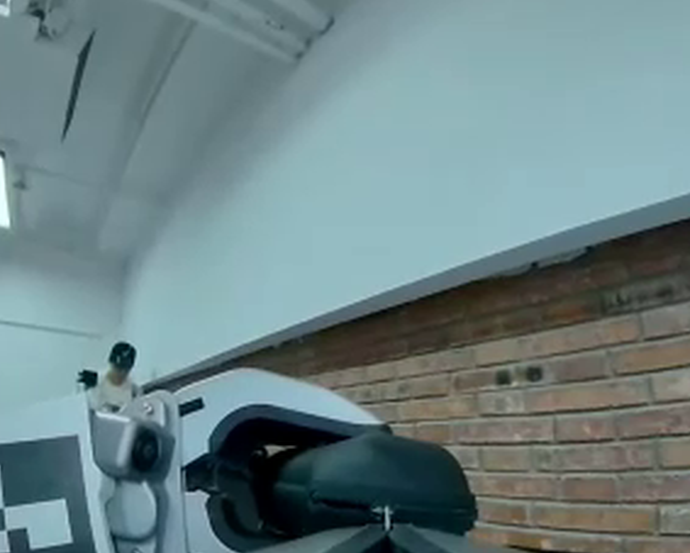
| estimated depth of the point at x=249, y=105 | 2.087 meters |
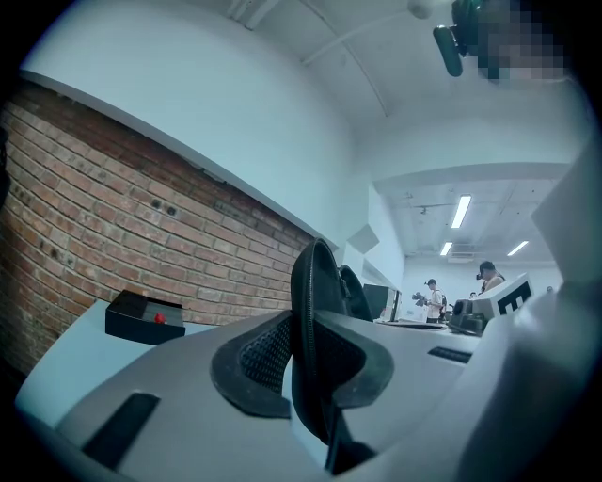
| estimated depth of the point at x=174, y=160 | 0.472 meters |
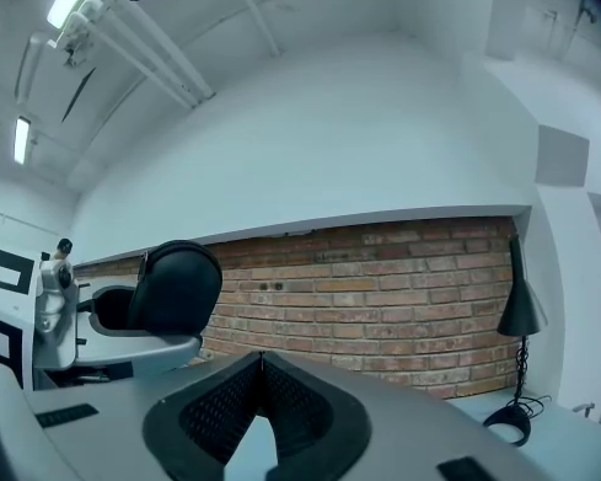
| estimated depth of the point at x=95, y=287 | 0.103 meters |
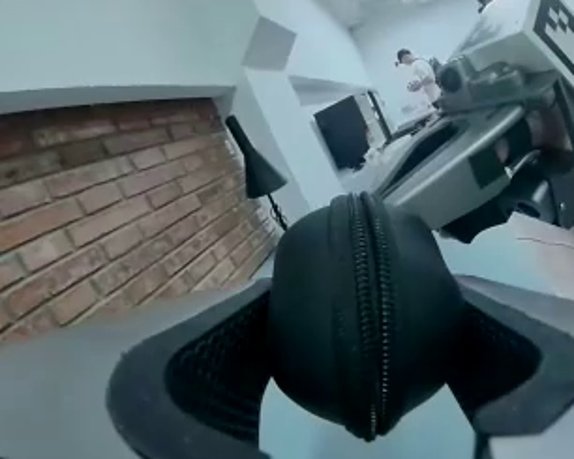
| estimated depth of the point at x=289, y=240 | 0.109 meters |
